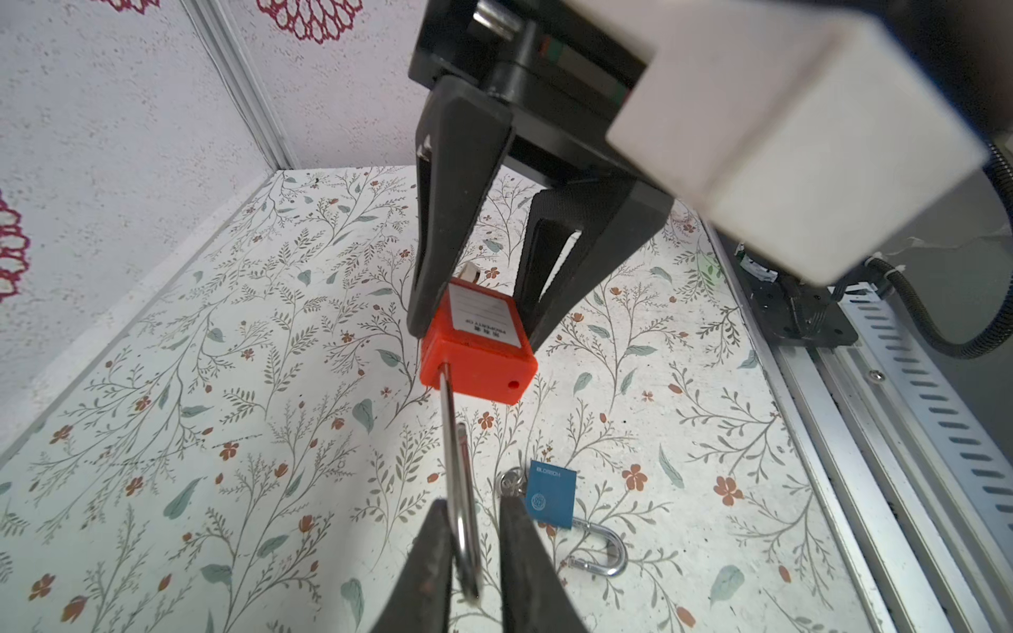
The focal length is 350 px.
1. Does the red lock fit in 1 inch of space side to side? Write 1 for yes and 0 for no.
0
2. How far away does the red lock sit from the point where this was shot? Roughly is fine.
Somewhere near 5 inches.
